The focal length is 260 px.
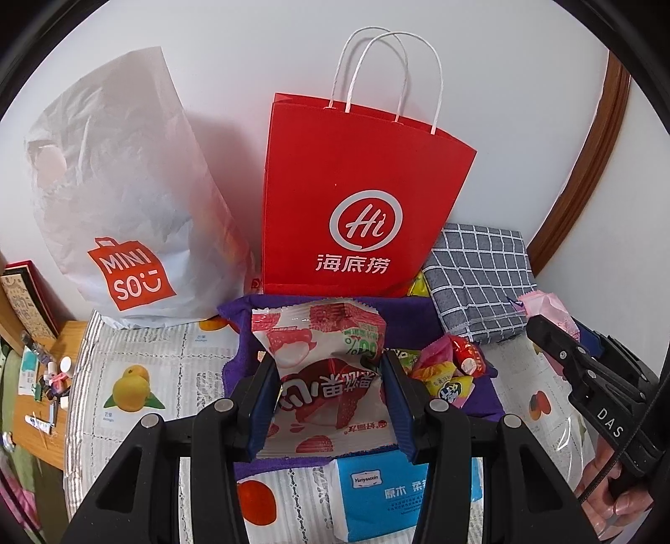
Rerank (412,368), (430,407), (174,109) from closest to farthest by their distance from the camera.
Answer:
(430,407), (174,109), (412,368)

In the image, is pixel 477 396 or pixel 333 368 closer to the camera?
pixel 333 368

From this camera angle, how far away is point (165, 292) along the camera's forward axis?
23.9 cm

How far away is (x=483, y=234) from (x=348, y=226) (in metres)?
0.349

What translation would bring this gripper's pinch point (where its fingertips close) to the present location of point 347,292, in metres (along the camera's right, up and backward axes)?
(0.024, 0.032, -0.228)

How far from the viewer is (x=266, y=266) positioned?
302 millimetres

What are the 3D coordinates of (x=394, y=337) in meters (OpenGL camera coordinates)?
(0.094, -0.069, -0.361)

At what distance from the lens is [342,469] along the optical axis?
0.605 feet

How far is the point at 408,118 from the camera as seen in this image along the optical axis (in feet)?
0.924

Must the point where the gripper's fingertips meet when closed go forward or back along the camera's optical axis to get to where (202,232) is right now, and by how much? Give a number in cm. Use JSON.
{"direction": "forward", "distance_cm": 9.4}

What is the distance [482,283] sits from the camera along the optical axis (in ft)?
1.359

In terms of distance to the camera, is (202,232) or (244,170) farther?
(244,170)

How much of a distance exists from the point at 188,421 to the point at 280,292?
27.0 cm

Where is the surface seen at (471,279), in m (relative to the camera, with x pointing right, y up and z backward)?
(0.252, 0.019, -0.409)

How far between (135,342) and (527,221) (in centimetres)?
81.6

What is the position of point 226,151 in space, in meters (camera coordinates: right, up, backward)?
(-0.133, 0.179, -0.277)

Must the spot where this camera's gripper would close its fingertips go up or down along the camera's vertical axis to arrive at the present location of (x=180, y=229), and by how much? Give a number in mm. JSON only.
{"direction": "up", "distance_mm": 89}

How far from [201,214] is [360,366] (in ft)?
0.675

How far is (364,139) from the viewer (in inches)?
7.99

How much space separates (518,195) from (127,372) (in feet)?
2.470

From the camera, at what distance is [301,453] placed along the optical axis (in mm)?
94

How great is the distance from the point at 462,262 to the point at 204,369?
447 millimetres

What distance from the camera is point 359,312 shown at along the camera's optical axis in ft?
0.383

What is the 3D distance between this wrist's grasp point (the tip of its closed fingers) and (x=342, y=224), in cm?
17.8

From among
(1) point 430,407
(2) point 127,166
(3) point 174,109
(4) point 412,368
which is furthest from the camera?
(4) point 412,368

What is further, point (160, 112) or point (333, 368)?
point (160, 112)

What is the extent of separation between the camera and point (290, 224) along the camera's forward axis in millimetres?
261
